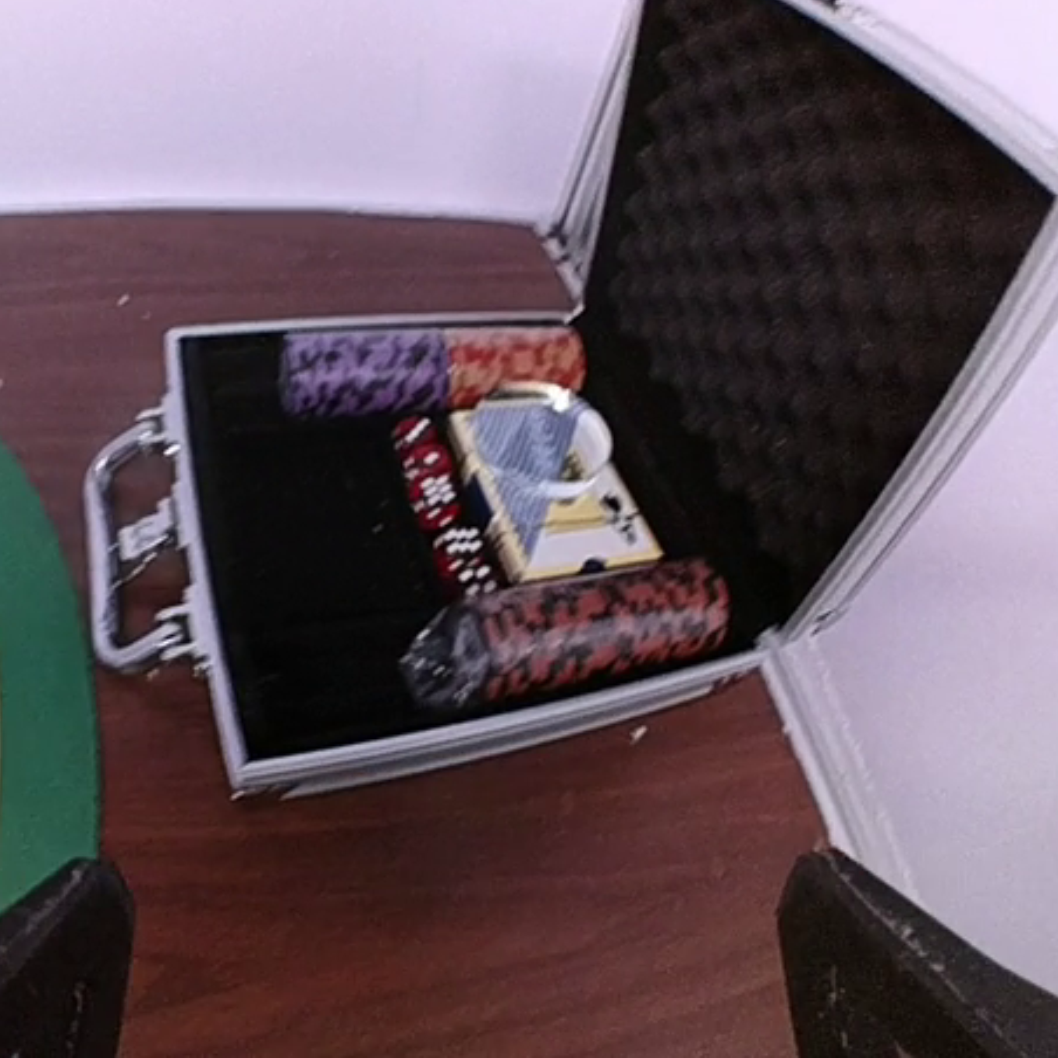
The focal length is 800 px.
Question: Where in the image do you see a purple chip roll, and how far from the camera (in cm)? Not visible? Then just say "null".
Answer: (361, 375), 33 centimeters

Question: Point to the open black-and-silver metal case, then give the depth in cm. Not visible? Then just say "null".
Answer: (832, 265), 23 centimeters

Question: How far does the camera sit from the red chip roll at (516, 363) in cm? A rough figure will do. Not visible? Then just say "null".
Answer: 36 centimeters

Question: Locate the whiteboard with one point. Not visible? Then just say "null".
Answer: null

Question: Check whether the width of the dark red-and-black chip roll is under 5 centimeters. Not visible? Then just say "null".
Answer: yes

